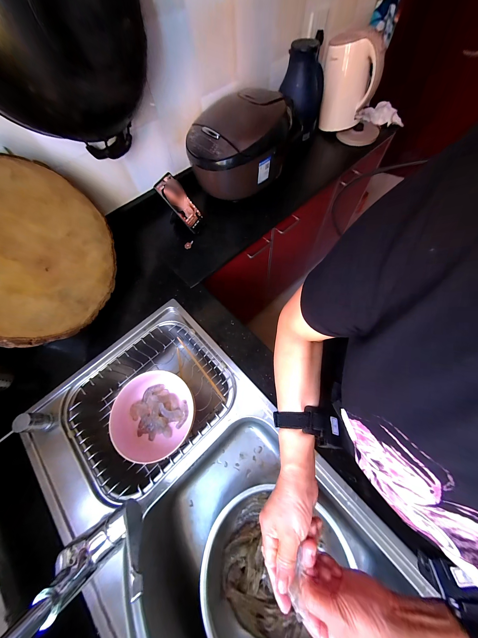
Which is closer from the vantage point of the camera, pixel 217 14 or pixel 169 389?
pixel 169 389

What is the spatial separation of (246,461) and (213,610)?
284 millimetres

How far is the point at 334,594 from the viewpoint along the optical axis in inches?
9.50

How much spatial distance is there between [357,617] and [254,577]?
1.296 ft

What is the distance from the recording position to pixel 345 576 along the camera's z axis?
26.3 centimetres

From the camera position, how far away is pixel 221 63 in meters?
0.806

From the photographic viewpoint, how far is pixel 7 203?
0.404 meters

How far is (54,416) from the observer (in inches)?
19.02

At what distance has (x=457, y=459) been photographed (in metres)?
0.146

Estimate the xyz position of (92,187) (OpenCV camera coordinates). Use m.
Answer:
(-0.420, -0.376, 0.598)

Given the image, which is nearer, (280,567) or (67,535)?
(280,567)

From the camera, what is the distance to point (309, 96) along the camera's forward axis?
750 mm

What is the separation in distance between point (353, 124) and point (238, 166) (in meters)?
0.630

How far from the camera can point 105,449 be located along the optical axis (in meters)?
0.480

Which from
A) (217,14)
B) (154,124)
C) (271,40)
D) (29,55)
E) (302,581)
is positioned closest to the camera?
(302,581)

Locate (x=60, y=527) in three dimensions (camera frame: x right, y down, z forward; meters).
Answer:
(-0.331, 0.387, 0.390)

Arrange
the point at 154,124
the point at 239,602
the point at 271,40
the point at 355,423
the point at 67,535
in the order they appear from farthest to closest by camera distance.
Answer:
1. the point at 271,40
2. the point at 154,124
3. the point at 239,602
4. the point at 67,535
5. the point at 355,423

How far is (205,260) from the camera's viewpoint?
0.652 meters

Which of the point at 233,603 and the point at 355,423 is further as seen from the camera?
the point at 233,603

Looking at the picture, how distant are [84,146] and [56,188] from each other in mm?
145

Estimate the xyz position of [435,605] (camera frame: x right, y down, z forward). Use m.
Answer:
(0.217, 0.315, 0.231)

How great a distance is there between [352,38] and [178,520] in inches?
59.09

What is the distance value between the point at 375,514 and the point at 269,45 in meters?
1.542
